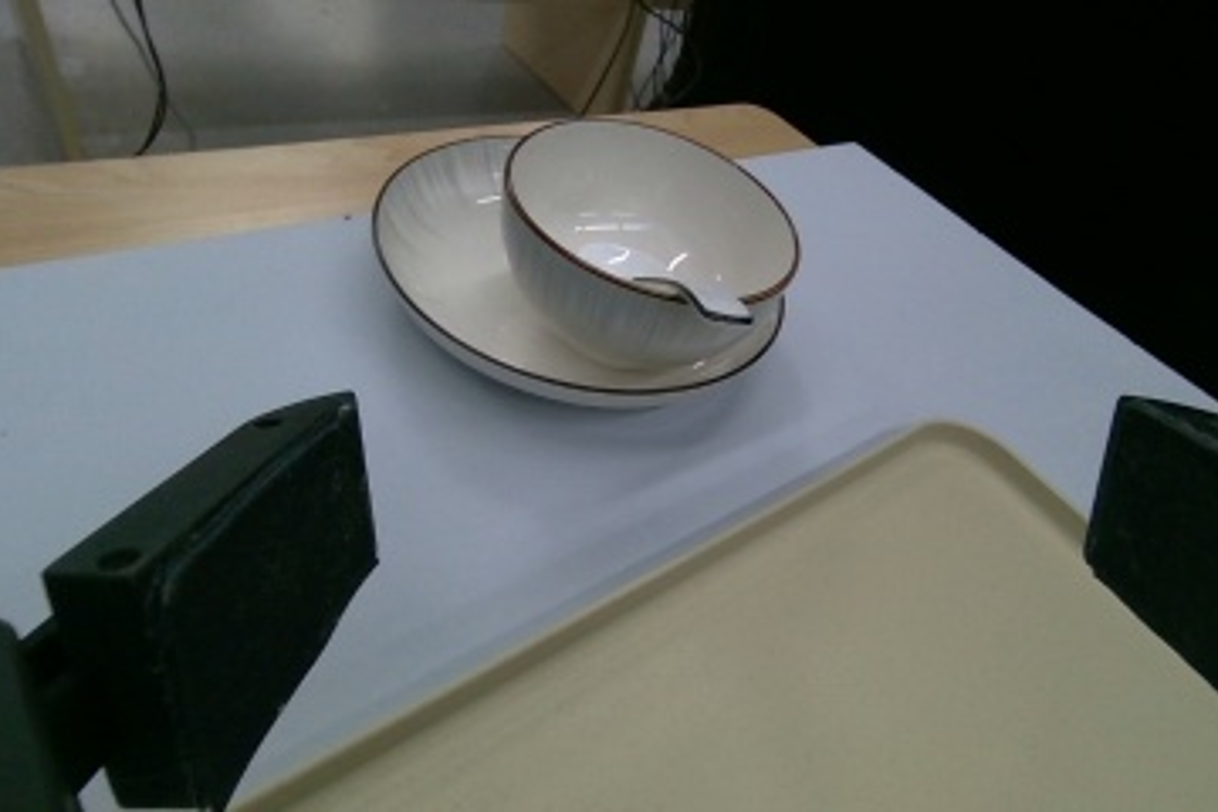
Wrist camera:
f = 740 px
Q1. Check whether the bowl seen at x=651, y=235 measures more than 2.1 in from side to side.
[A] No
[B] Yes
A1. B

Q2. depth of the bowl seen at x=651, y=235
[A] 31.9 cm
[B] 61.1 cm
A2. A

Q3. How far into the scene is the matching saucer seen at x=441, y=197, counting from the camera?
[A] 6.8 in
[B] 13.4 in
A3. B

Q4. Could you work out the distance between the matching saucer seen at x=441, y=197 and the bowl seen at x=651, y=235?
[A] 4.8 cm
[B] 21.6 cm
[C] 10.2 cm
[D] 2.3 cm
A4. C

